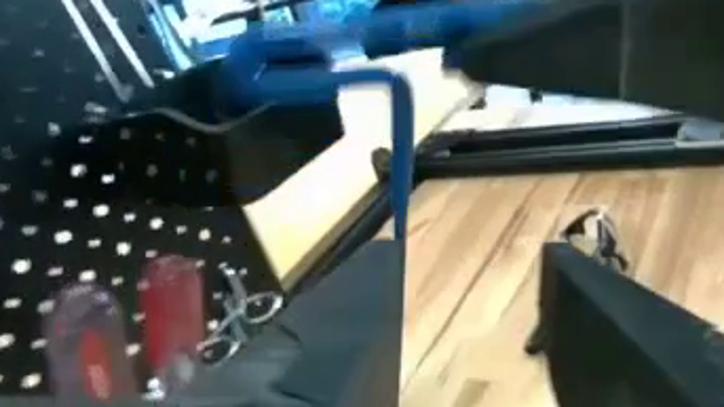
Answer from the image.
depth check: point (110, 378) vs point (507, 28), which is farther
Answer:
point (110, 378)
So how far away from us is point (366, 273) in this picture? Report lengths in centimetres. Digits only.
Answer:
9.2
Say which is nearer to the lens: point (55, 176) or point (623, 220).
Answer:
point (55, 176)
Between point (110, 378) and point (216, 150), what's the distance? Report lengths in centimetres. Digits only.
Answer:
10.4
